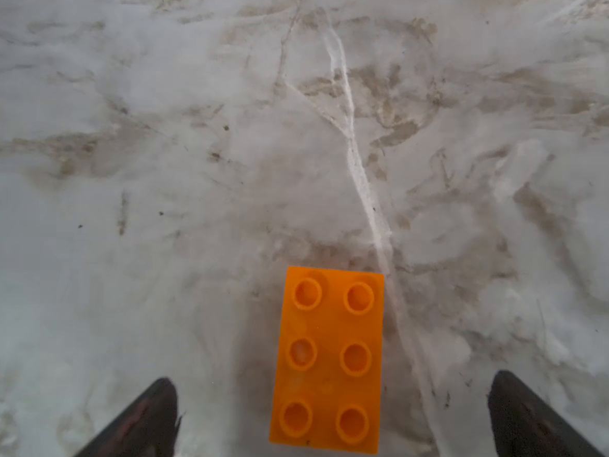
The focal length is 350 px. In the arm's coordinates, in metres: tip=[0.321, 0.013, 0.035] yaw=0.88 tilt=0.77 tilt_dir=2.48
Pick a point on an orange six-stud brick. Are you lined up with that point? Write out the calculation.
Orange six-stud brick: pixel (328, 359)
Going straight down, the gripper lands at: (329, 394)
Error right in the image ≈ 0.000 m
Error up in the image ≈ 0.009 m
Image right, in the arm's axes = (cos(yaw), sin(yaw)) = (cos(0.88), sin(0.88)) = (0.637, 0.771)
Image up, in the arm's axes = (-sin(yaw), cos(yaw)) = (-0.771, 0.637)
Move = error right · image right + error up · image up = 0.000 · (0.637, 0.771) + 0.009 · (-0.771, 0.637) = (-0.007, 0.006) m
New position = tip + move = (0.321, 0.013) + (-0.007, 0.006) = (0.314, 0.019) m
Length of the move = √((-0.007)² + 0.006²) = 0.009 m
Lined up (within 0.02 m)? 0.009 < 0.02, so yes
